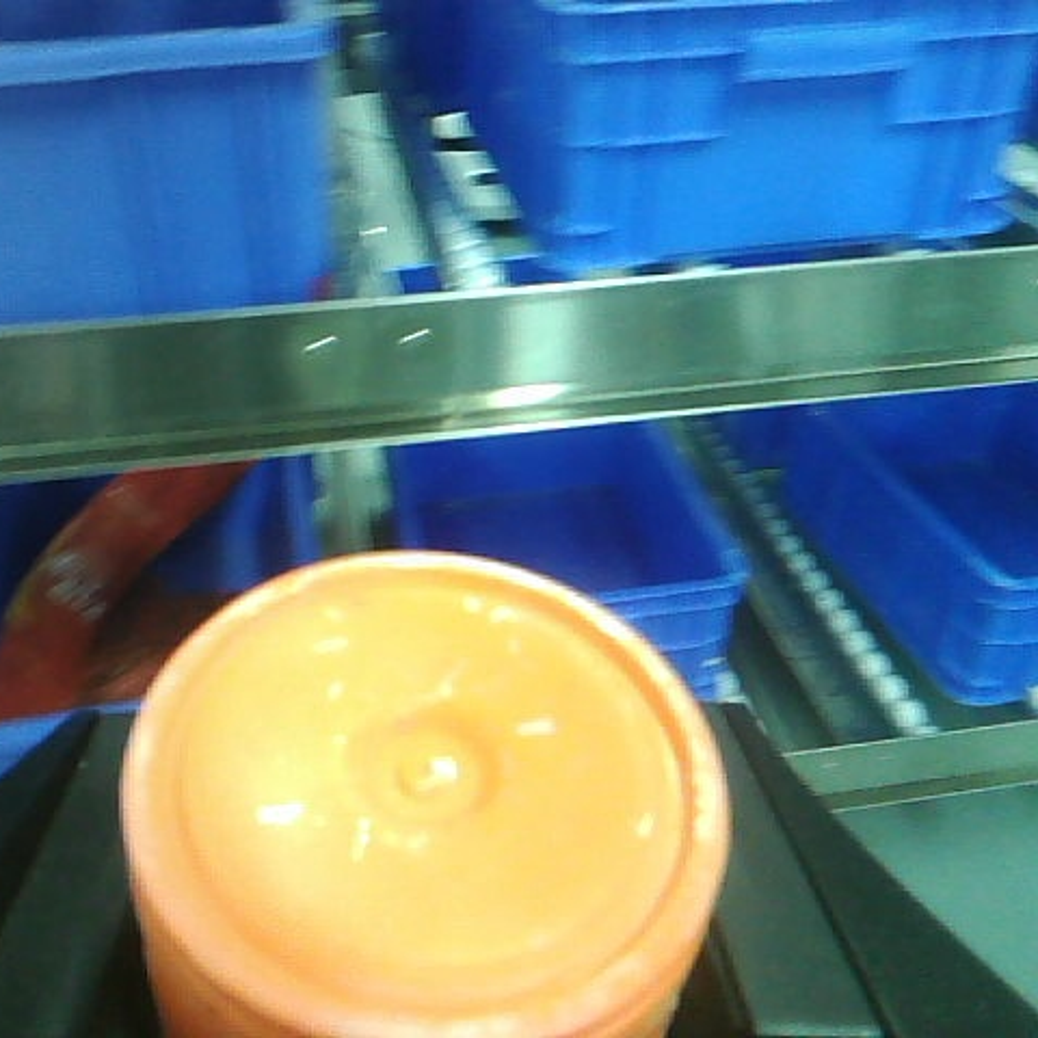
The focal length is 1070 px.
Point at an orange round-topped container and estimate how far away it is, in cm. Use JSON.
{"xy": [424, 757], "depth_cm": 8.6}
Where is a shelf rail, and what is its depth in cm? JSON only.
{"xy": [420, 368], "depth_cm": 63.8}
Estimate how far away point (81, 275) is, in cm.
60.1
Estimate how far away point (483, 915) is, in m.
0.077
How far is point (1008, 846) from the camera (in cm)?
115.6
